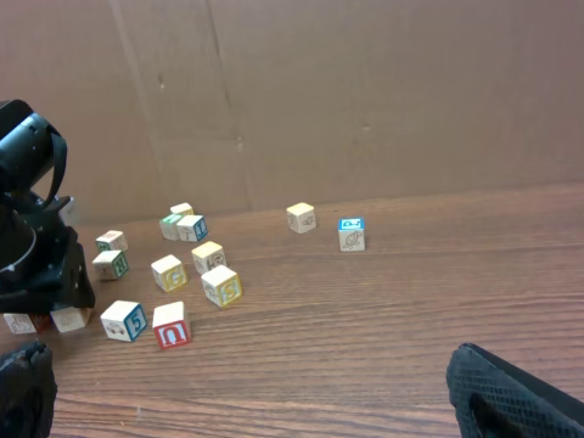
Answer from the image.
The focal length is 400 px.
(1) On a mirror-reversed display of this view, which side of the blue-faced cube located at (x=352, y=224) would the cream cube located at (x=222, y=285) show up on, left or right?
Solution: right
(2) If someone wants to set a spoon beside the blue-faced cube located at (x=352, y=224) on the same side as the gripper, which side, left or right, in the camera's view should they use?
Solution: left
